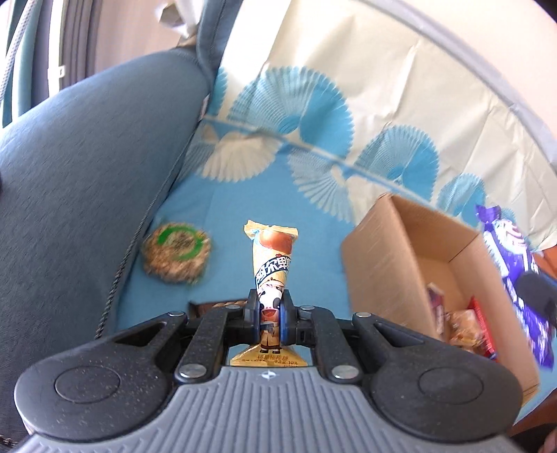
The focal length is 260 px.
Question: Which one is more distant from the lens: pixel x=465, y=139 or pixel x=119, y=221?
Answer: pixel x=465, y=139

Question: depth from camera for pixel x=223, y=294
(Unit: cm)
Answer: 30.5

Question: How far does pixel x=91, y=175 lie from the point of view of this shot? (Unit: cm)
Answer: 17.1

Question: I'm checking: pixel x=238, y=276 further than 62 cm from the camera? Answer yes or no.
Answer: no

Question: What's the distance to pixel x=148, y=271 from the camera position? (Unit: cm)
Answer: 28.6

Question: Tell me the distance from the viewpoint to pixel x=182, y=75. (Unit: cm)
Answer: 36.8

